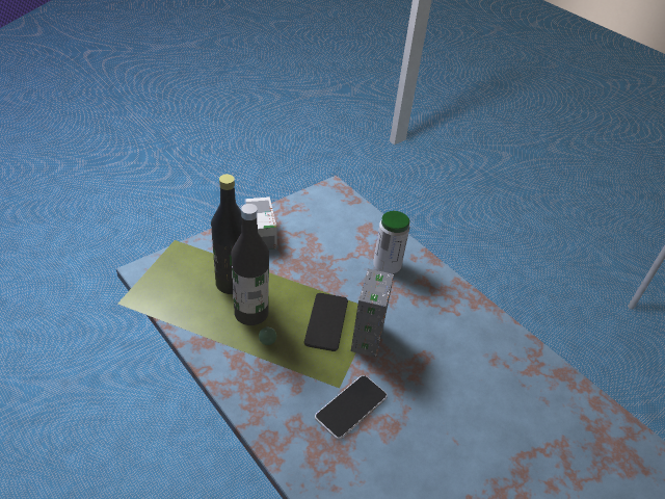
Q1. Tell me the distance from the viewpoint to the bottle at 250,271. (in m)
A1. Depth: 1.25 metres.

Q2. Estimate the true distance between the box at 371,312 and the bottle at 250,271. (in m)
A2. ~0.25 metres

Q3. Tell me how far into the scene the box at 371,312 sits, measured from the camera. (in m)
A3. It's 1.23 metres away.

